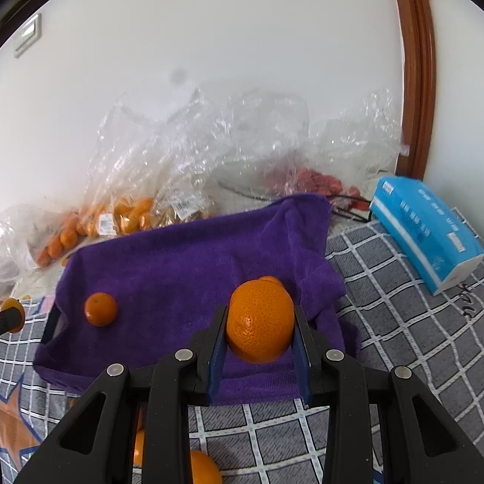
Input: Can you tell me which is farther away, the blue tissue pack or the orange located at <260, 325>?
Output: The blue tissue pack
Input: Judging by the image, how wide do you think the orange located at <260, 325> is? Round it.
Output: Approx. 0.03m
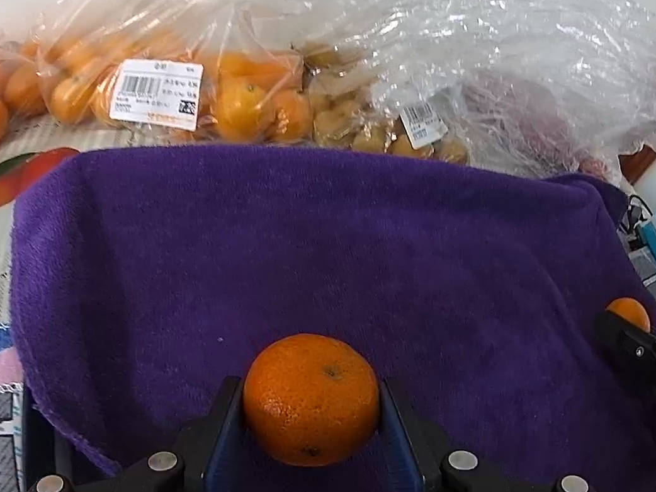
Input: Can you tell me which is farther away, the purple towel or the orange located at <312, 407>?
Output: The purple towel
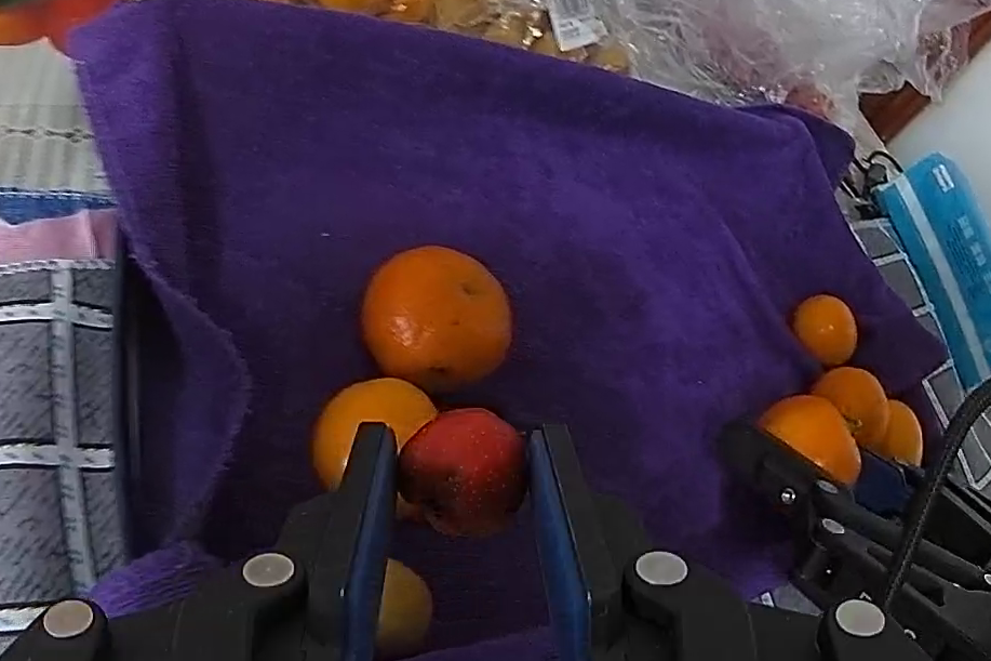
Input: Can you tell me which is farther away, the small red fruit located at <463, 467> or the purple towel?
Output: The purple towel
